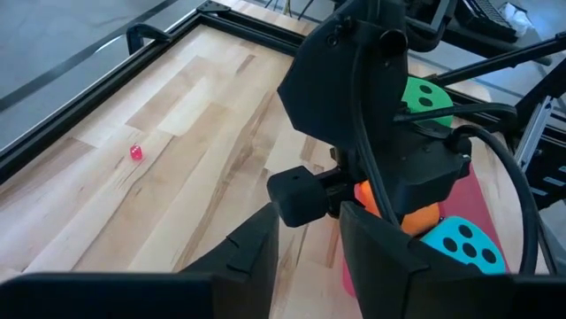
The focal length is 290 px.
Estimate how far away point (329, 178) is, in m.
0.248
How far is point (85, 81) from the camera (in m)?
1.646
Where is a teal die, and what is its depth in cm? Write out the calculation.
Position in the image: (456, 237)
Opposite edges: (436, 227), (504, 261)
Apparent size = √((504 - 436)² + (261 - 227)²) = 76 px
True size ≈ 8.1 cm
Depth = focal length · true size / apparent size = 290 · 8.1 / 76 = 30.9 cm
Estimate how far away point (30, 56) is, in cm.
168.6
